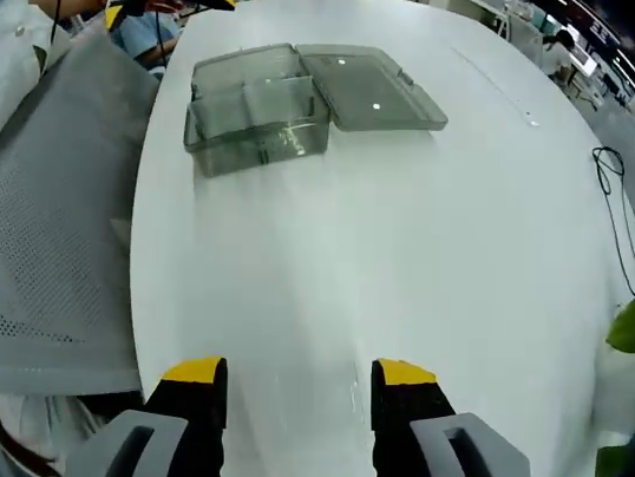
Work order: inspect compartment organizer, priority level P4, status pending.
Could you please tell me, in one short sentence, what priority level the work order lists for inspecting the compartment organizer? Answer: The work order lists priority level P4.
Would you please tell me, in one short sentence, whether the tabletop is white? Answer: Yes, the tabletop is white.
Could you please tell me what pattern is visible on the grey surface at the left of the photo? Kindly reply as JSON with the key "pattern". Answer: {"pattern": "small perforated holes"}
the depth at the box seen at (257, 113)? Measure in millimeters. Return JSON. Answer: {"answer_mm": 206}
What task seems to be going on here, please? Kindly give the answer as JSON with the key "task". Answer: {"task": "unclear, but the empty gripper is facing a table with an open see-through compartment box, perhaps before a pick-and-place or sorting task"}
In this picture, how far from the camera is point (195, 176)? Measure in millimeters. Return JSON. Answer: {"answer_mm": 201}
